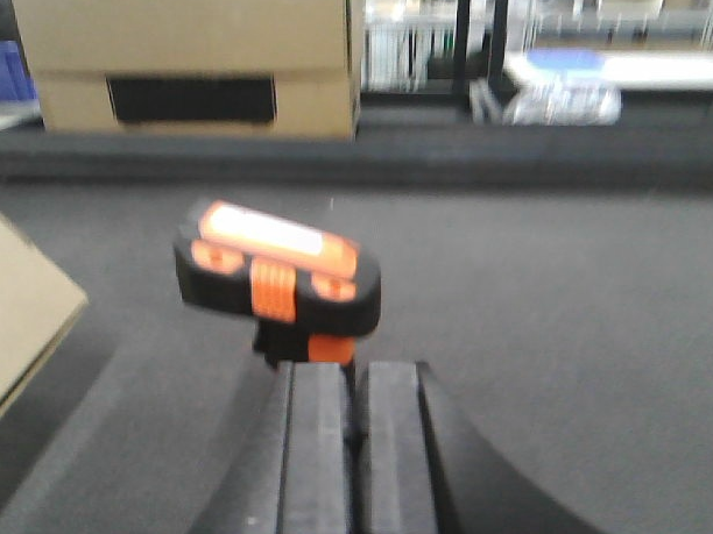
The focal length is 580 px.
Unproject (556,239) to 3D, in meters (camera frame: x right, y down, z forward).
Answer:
(0.236, -0.033, 0.683)

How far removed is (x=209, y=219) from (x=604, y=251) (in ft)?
1.647

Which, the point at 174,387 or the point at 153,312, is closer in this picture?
the point at 174,387

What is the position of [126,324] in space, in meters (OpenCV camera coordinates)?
(-0.214, 0.053, 0.544)

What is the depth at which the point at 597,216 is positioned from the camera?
73.2cm

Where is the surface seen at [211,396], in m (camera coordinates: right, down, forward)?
(-0.111, 0.100, 0.450)

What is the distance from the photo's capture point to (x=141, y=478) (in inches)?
14.95

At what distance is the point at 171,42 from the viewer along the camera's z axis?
2.658ft

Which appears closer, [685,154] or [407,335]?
[407,335]

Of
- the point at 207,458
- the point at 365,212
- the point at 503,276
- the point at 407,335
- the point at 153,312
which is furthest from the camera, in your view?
the point at 365,212

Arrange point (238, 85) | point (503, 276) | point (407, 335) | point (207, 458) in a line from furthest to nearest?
point (238, 85) → point (503, 276) → point (407, 335) → point (207, 458)

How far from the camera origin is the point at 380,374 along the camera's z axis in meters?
0.105

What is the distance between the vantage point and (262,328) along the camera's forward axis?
0.312 meters

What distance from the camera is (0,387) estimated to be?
362 mm

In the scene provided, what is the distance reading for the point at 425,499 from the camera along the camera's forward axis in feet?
0.262

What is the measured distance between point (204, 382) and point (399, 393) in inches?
15.48

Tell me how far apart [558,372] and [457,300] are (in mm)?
129

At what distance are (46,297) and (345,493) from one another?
41.3cm

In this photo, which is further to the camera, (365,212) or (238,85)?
(238,85)

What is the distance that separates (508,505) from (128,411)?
41.7cm

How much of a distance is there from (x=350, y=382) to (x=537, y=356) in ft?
1.319

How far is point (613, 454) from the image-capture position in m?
0.392

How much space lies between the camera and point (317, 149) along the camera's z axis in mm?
833
